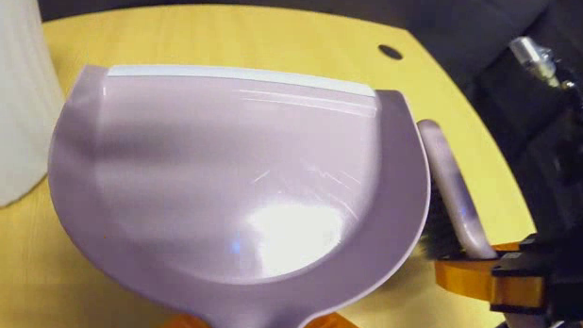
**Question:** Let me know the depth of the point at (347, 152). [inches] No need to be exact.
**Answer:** Approximately 7 inches

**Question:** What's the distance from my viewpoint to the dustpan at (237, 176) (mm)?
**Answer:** Approximately 158 millimetres

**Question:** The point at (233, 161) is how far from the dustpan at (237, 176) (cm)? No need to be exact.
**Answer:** Approximately 1 centimetre

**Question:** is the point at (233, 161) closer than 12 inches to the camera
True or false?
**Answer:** True

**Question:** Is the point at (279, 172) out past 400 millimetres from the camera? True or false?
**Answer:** False

